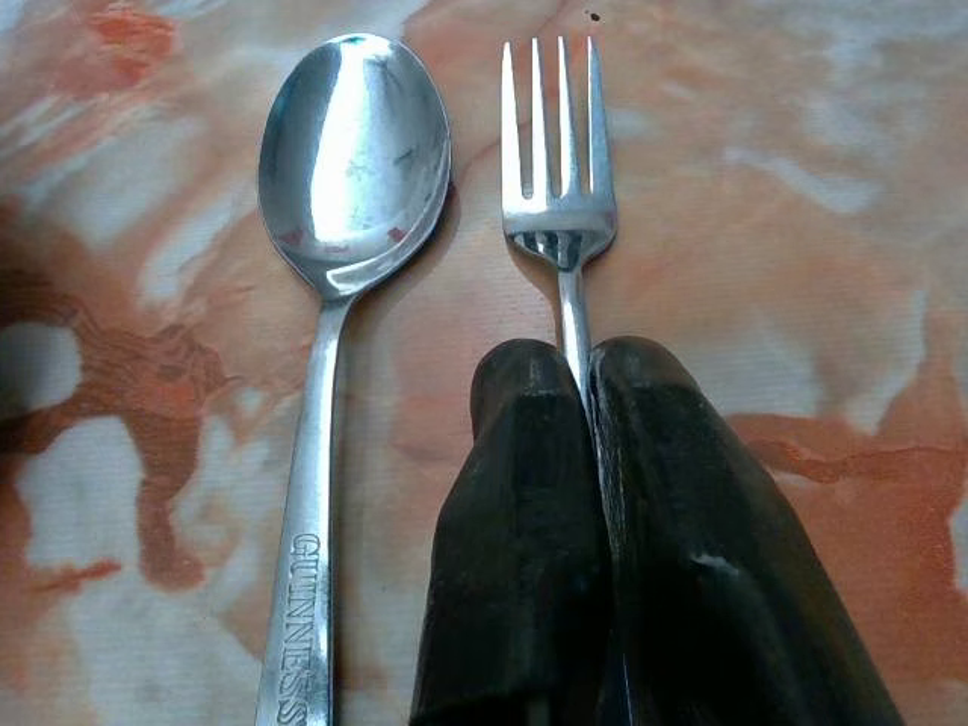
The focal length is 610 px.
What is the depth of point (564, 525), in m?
0.061
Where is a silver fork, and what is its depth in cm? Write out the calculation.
Position in the image: (566, 227)
Edges: (504, 225), (616, 222)
Size in pixels = √((616 - 504)² + (225 - 222)²) = 112 px
Physical size ≈ 2.4 cm
Distance from the camera = focal length × physical size / size in pixels = 610 × 2.4 / 112 = 13.1 cm
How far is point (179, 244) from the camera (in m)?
0.141
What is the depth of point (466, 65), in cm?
16.1
